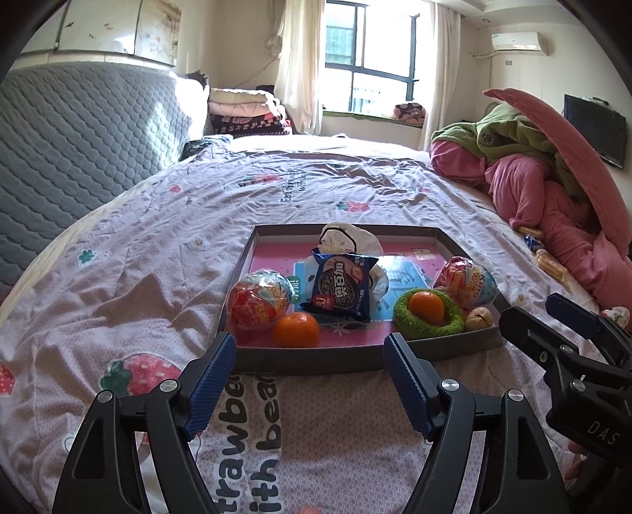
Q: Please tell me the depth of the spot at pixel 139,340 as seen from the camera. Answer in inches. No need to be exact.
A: 8 inches
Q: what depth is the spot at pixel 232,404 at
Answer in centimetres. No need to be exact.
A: 16 centimetres
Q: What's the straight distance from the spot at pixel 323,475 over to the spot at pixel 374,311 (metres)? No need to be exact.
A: 0.17 metres
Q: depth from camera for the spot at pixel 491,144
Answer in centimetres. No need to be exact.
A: 64 centimetres
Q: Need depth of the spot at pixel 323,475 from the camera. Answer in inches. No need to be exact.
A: 5 inches
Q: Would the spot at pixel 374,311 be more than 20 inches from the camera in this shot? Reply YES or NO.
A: NO
